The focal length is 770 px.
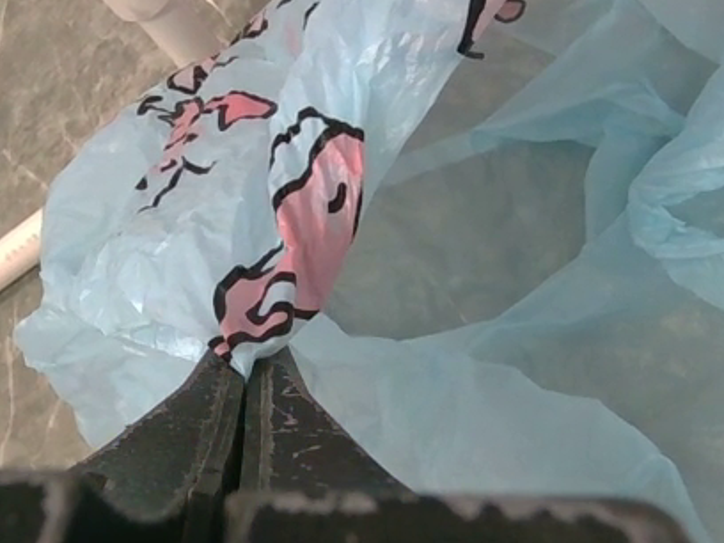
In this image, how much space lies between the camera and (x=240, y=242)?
0.432ft

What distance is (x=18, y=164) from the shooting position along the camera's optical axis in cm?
48.9

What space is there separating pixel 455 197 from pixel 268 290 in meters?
0.259

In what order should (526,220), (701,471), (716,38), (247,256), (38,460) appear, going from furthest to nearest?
(38,460) > (526,220) > (701,471) > (716,38) > (247,256)

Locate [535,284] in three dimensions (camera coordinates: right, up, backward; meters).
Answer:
(0.075, -0.006, -0.347)

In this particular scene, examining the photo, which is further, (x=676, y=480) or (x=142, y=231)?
(x=676, y=480)

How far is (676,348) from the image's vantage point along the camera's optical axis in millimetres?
323

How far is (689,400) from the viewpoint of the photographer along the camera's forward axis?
0.318 metres

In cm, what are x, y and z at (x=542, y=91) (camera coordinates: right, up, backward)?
(7.3, 7.4, -32.0)

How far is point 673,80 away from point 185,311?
232 millimetres

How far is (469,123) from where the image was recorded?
353mm

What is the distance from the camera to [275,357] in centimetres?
12.1

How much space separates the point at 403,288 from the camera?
373mm

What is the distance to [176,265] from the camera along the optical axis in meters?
0.141

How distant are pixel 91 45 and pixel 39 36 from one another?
4.9 centimetres

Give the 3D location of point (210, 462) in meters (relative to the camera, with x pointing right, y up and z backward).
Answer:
(-0.017, -0.021, -0.083)

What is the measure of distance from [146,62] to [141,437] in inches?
17.05

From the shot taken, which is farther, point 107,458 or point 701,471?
point 701,471

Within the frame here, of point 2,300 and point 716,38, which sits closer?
point 716,38

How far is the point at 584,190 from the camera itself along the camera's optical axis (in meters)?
0.347

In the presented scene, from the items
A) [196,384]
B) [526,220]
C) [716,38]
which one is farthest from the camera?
[526,220]

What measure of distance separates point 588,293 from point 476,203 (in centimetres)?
6.9
